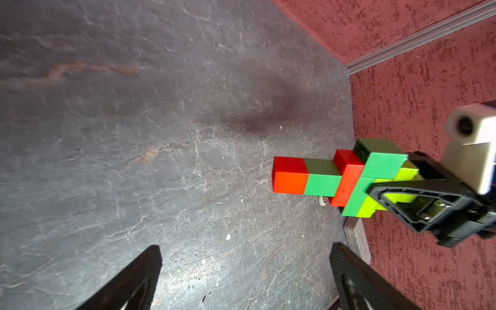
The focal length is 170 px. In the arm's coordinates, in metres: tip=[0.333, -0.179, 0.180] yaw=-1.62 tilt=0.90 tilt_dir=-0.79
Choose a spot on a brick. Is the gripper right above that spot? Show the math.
Brick: at (290, 173)
Spot straight below the gripper: (161, 212)
Offset right in the picture ≈ 0.106 m
Offset up in the picture ≈ 0.044 m
Picture right, in the arm's axes = (cos(yaw), sin(yaw)) = (cos(-1.62), sin(-1.62)) = (-0.049, -0.999)
Picture up, in the arm's axes = (-sin(yaw), cos(yaw)) = (0.999, -0.049)
Move = offset right × picture right + offset up × picture up = 0.106 × (-0.049, -0.999) + 0.044 × (0.999, -0.049) = (0.039, -0.108) m
New position = tip + move = (0.333, -0.179) + (0.039, -0.108) = (0.372, -0.287) m
Distance to move = √(0.039² + (-0.108)²) = 0.115 m
Lined up (within 0.02 m)? 0.115 ≥ 0.02, so no
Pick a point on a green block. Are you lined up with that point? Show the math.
Green block: at (324, 176)
Spot straight below the gripper: (161, 212)
Offset right in the picture ≈ 0.136 m
Offset up in the picture ≈ 0.042 m
Picture right, in the arm's axes = (cos(yaw), sin(yaw)) = (cos(-1.62), sin(-1.62)) = (-0.049, -0.999)
Picture up, in the arm's axes = (-sin(yaw), cos(yaw)) = (0.999, -0.049)
Move = offset right × picture right + offset up × picture up = 0.136 × (-0.049, -0.999) + 0.042 × (0.999, -0.049) = (0.035, -0.138) m
New position = tip + move = (0.333, -0.179) + (0.035, -0.138) = (0.368, -0.317) m
Distance to move = √(0.035² + (-0.138)²) = 0.142 m
Lined up (within 0.02 m)? 0.142 ≥ 0.02, so no
